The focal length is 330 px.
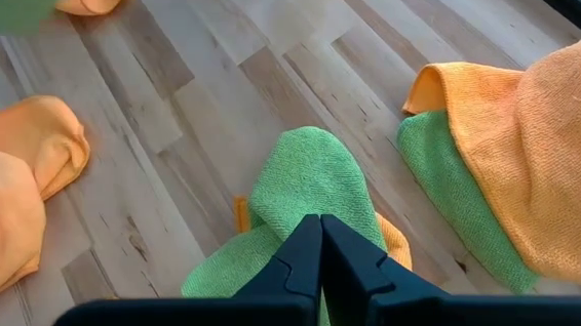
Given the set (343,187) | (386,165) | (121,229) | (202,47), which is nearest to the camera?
(343,187)

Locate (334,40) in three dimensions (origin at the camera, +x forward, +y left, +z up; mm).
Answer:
(352, -46, 128)

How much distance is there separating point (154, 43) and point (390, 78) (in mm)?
268

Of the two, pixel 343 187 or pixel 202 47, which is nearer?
pixel 343 187

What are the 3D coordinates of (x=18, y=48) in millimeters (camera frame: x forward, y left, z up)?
(420, 341, 144)

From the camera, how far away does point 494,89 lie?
11.59 inches

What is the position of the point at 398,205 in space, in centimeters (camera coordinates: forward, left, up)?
(29.4, -9.6, -3.8)

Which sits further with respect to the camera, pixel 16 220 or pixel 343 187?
pixel 16 220

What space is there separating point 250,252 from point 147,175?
15.2cm

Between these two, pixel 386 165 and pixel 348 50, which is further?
pixel 348 50

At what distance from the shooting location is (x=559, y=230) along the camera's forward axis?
0.225m

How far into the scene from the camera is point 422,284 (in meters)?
0.062

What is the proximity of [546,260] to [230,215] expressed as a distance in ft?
0.827

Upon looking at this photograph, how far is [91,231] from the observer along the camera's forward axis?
13.14 inches

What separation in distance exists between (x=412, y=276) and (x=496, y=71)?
0.986ft

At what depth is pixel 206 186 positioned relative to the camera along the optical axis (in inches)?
12.92

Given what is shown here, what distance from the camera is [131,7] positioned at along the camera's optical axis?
0.409 meters

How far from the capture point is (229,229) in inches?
12.30

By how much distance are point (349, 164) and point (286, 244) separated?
200 mm

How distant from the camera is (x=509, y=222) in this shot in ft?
0.794

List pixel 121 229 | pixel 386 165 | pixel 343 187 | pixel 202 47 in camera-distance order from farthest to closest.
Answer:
pixel 202 47, pixel 121 229, pixel 386 165, pixel 343 187

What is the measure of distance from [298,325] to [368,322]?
3.1 cm

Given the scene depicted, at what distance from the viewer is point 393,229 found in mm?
263
